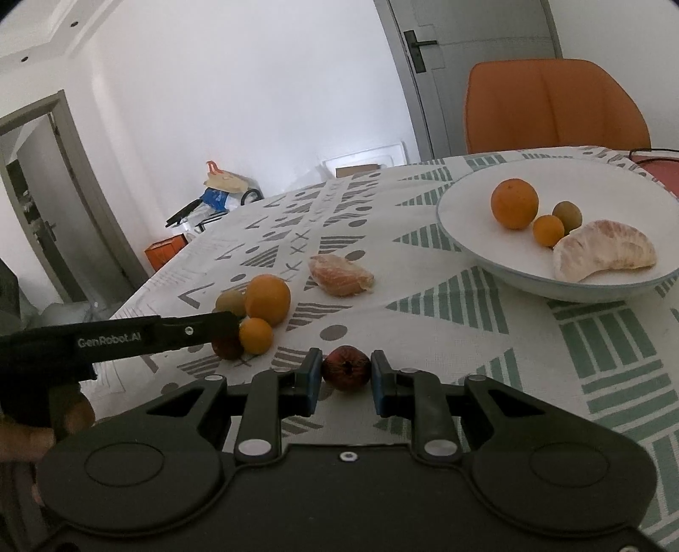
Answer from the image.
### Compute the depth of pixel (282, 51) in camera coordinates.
1.359 m

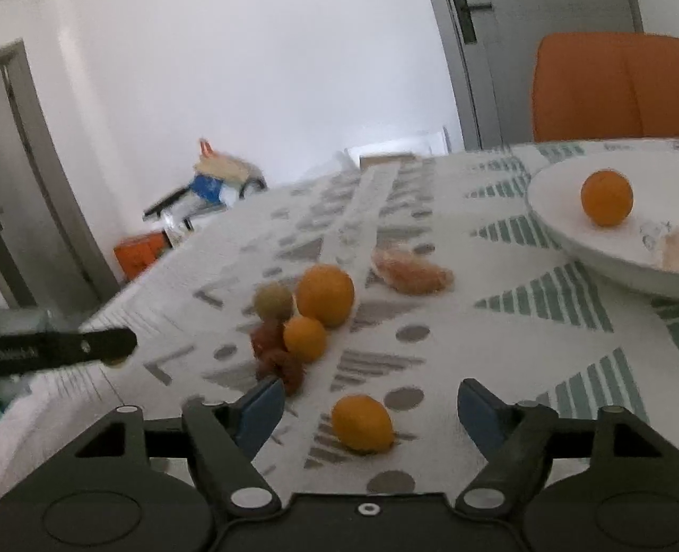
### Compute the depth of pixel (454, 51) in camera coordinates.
1.372 m

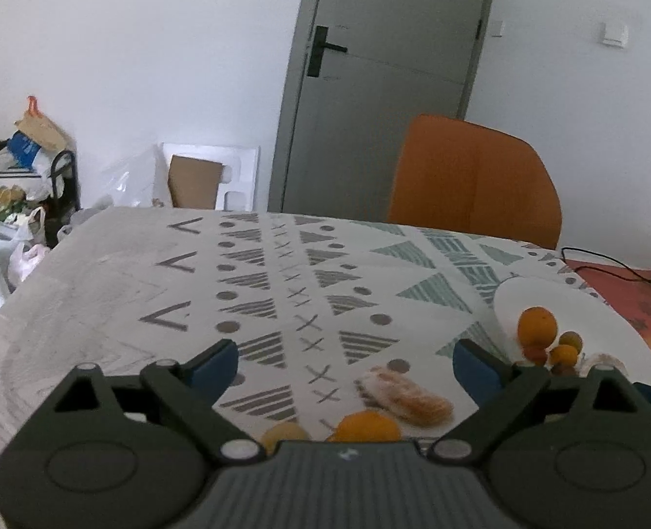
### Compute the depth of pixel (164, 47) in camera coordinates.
1.251 m

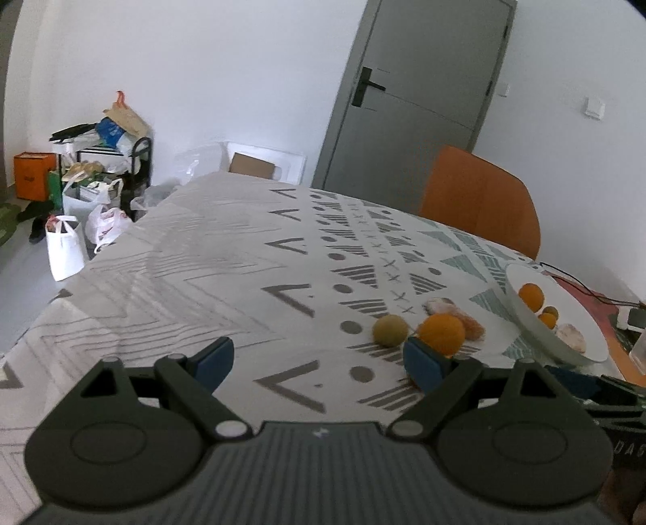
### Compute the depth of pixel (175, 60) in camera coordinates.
1.224 m

